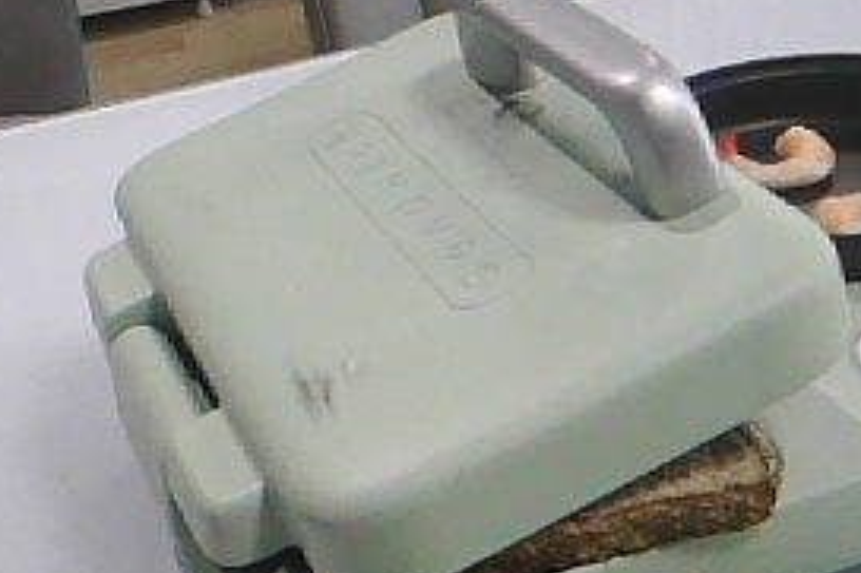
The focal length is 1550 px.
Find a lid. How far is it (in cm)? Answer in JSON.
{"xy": [406, 324], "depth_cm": 43.8}
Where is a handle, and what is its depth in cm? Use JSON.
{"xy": [514, 23], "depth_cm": 48.2}
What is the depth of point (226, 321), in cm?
47.1
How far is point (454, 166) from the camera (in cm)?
49.6
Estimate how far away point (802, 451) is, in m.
0.45
